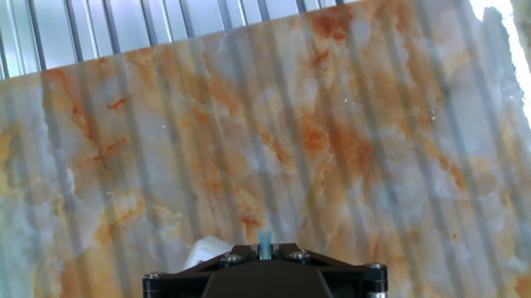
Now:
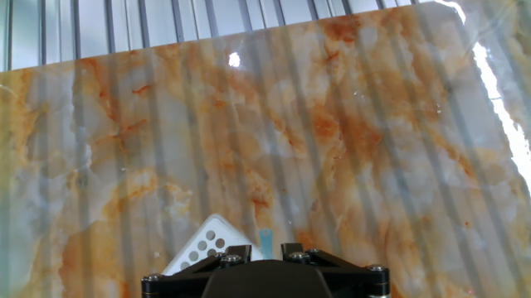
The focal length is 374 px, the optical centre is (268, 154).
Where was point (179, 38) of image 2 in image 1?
[152, 41]
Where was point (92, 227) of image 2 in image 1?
[86, 253]
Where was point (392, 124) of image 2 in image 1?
[384, 134]
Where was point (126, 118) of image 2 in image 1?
[105, 137]
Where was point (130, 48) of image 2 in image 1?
[99, 55]
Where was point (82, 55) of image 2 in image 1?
[47, 66]
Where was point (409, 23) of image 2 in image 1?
[406, 14]
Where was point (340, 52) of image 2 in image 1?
[330, 52]
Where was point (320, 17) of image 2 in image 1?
[308, 10]
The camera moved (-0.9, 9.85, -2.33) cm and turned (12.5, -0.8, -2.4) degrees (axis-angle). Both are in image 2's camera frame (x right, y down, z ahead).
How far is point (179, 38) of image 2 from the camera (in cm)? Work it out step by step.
Same point in image 1: (152, 41)
Lens distortion: small
With the camera's turn undone = (152, 41) rotated by (-12.5, 0.8, 2.4) degrees = (165, 122)
Shift in y = 122 − 38 = 84 px
Pixels from centre = 122 − 154 = -32 px
Depth = (focal length × move down − pixels from centre × move ahead) ÷ shift = (374 × 9.85 − (-32) × (-2.33)) ÷ 84 = (3683.9 − 74.56) ÷ 84 = 3609.34 ÷ 84 = 43.0 cm
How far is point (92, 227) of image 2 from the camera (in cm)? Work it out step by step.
Same point in image 1: (86, 253)
Lens distortion: small
With the camera's turn undone = (86, 253) rotated by (-12.5, 0.8, 2.4) degrees = (71, 338)
Shift in y = 338 − 227 = 111 px
Pixels from centre = 338 − 154 = 184 px
Depth = (focal length × move down − pixels from centre × move ahead) ÷ shift = (374 × 9.85 − 184 × (-2.33)) ÷ 111 = (3683.9 − (-428.72)) ÷ 111 = 4112.62 ÷ 111 = 37.1 cm
